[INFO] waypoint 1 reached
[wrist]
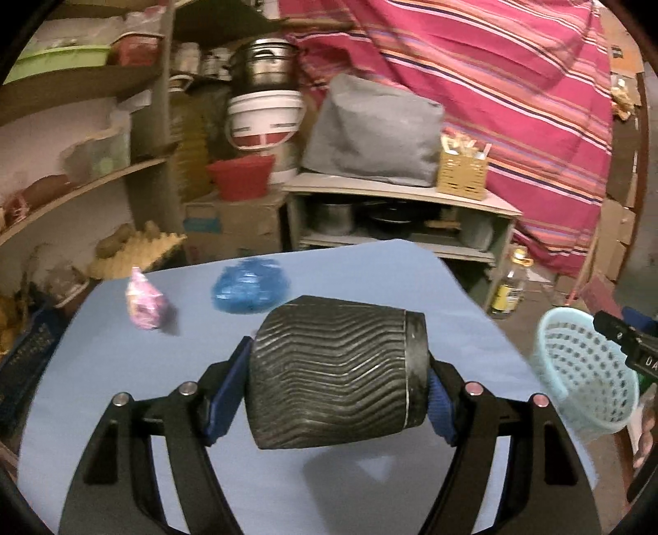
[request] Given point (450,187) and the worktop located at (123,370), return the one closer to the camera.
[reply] The worktop located at (123,370) is closer.
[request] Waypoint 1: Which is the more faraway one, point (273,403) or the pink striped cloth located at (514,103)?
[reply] The pink striped cloth located at (514,103), it's more distant.
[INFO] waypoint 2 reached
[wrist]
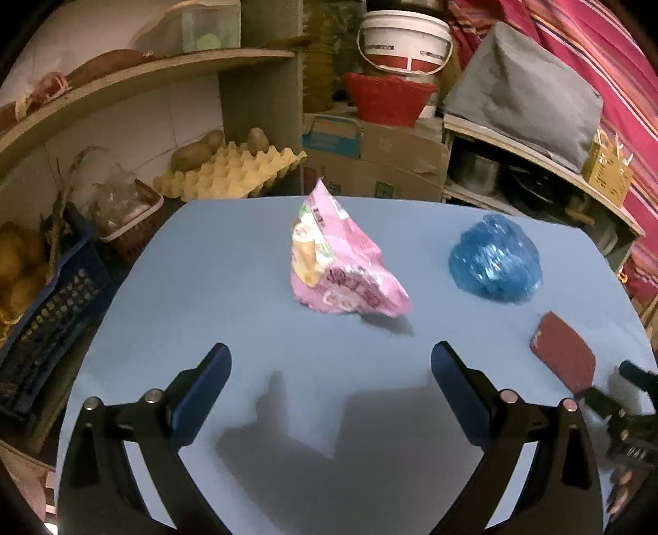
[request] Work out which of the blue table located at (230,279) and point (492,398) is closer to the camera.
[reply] Point (492,398), by the look of it.
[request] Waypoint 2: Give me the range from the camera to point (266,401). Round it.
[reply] Somewhere near 14 cm.
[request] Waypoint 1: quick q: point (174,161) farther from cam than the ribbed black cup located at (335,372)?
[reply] yes
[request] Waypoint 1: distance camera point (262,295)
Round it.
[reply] About 33 cm.
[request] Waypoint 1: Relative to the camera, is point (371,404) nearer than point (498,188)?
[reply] yes
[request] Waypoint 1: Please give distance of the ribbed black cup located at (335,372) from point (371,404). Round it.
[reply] About 2 cm, straight-line.
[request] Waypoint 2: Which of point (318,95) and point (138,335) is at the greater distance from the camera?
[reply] Point (318,95) is more distant.
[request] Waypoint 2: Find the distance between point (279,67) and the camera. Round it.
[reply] The camera is 44 cm from point (279,67).
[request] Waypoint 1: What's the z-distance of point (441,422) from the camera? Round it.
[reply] Close to 7 cm.
